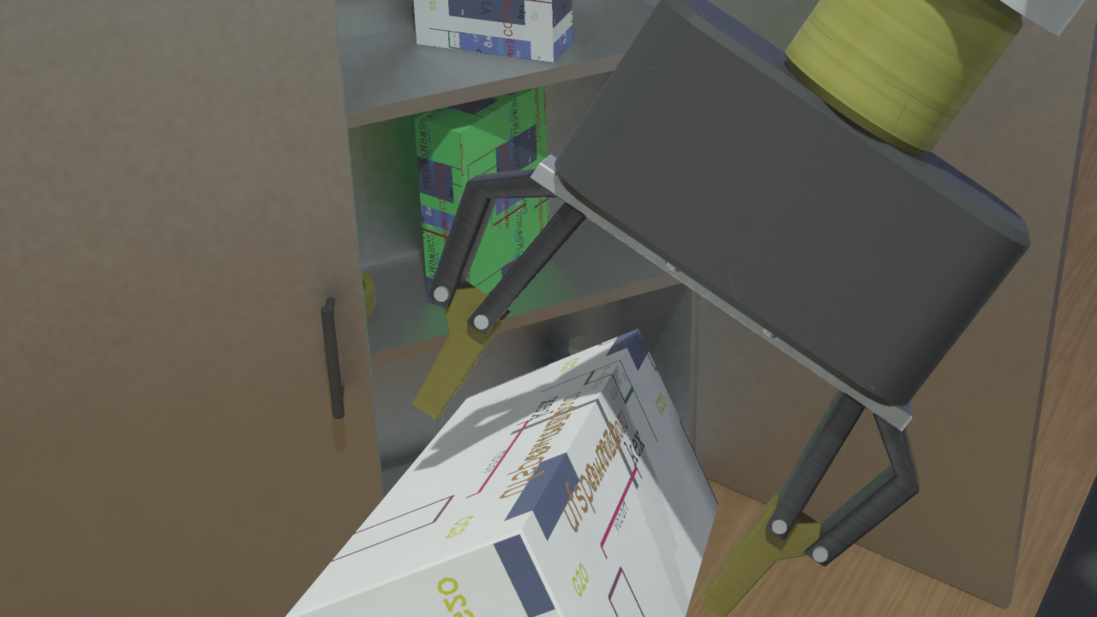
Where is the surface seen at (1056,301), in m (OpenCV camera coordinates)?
(0.493, -0.007, 1.630)

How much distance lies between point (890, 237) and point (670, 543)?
138mm

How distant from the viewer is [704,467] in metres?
2.035

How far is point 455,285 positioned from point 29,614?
1313 mm

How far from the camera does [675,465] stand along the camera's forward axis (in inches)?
23.38

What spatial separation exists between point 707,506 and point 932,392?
1202 mm

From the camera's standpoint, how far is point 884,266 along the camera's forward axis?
0.472m

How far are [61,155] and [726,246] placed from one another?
41.75 inches

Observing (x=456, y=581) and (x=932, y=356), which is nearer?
(x=456, y=581)

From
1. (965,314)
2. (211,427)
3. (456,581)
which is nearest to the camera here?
(456,581)

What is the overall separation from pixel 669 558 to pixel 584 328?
1.557 m

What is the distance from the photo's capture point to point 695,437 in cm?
202.4

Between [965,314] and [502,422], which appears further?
[502,422]

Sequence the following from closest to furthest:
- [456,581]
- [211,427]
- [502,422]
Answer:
1. [456,581]
2. [502,422]
3. [211,427]

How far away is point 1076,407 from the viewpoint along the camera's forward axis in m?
2.150

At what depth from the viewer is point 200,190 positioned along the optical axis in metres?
1.448

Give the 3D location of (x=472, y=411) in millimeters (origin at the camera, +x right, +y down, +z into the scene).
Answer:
(-27, 37, 608)

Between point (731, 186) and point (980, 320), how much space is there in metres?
1.270

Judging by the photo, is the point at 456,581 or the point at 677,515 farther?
the point at 677,515

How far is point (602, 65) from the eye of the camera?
1.715 m

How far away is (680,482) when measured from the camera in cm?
59.1

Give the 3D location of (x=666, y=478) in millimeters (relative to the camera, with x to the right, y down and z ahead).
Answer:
(40, 58, 576)

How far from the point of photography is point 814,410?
74.05 inches
